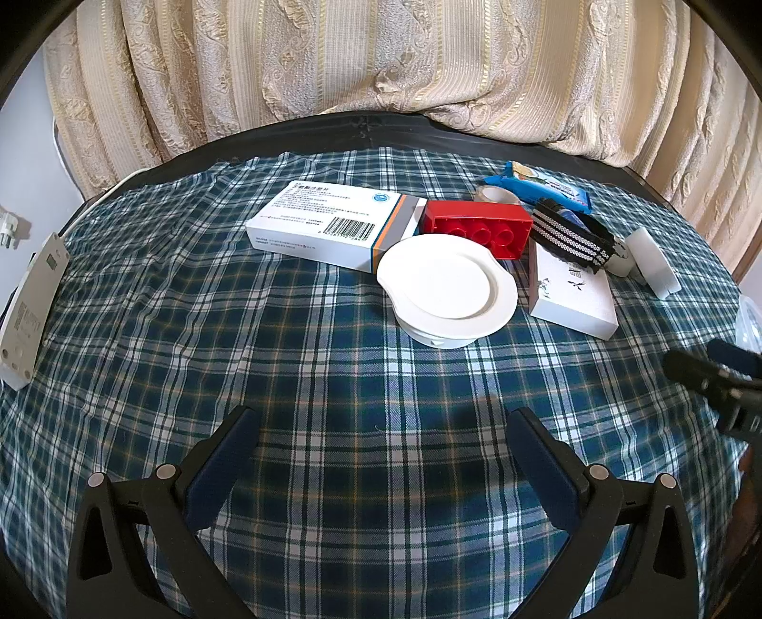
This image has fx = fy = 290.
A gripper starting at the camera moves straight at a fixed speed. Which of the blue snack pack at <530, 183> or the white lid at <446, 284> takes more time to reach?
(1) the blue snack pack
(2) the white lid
1
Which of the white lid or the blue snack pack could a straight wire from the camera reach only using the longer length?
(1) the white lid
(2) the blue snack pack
2
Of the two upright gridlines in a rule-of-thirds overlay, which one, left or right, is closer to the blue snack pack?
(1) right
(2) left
1
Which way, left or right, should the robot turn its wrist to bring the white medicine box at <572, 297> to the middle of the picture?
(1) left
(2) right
2
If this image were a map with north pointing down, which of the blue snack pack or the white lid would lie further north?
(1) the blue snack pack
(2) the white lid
2
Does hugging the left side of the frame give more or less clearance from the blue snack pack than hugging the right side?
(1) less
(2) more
2
